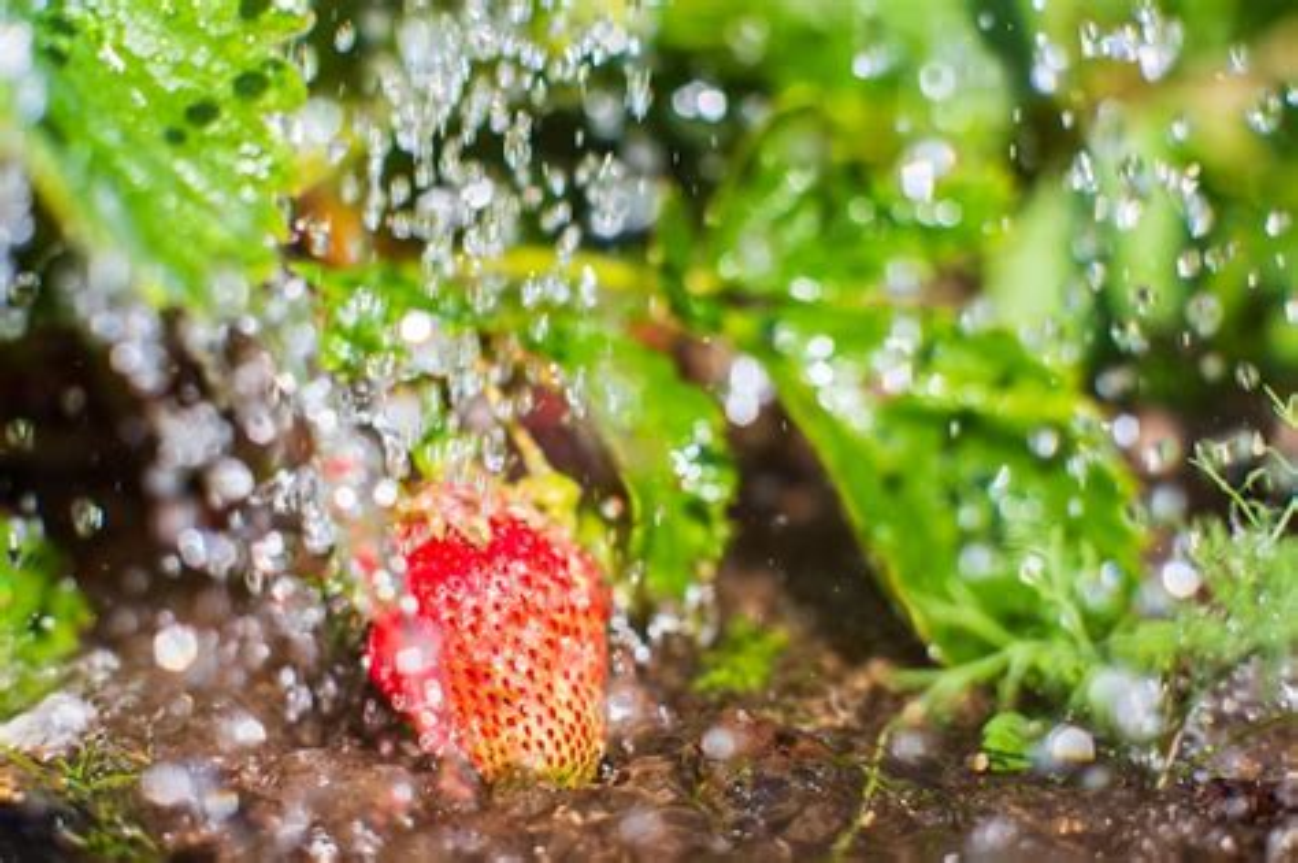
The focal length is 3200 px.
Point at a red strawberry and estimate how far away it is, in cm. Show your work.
Location: (497, 636)
Edge pixels: (444, 486), (554, 782)
Span in the image = sqrt((554 - 444)^2 + (782 - 486)^2) = 316 px
Real span ≈ 3.9 cm
Distance from the camera = focal length * real span / span in the image = 3200 * 3.9 / 316 = 39.5 cm
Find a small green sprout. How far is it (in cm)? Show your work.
Location: (740, 658)
Edge pixels: (696, 691), (781, 631)
Span in the image = sqrt((781 - 696)^2 + (691 - 631)^2) = 104 px
Real span ≈ 1.5 cm
Distance from the camera = focal length * real span / span in the image = 3200 * 1.5 / 104 = 46.2 cm
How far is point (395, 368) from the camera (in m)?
0.430
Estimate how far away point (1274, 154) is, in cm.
52.6
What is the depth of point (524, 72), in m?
0.498
